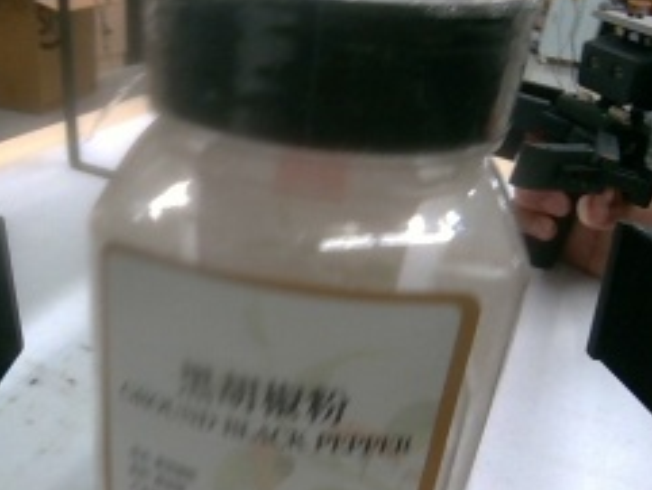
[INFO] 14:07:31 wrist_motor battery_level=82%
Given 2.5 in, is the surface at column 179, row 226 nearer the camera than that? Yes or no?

No.

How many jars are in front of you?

Just one.

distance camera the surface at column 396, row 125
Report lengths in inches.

3.1

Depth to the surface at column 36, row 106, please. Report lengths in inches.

100.9

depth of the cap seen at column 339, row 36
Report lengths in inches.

2.8

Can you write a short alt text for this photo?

A blurry close-up of a labelled seasoning jar on a white surface, with a hand and black equipment behind it.

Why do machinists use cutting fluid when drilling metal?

It cools and lubricates the cut, which helps the drill bit last longer.

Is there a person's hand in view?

Yes, at the right.

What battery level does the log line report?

The log line reports a battery level of 82%.

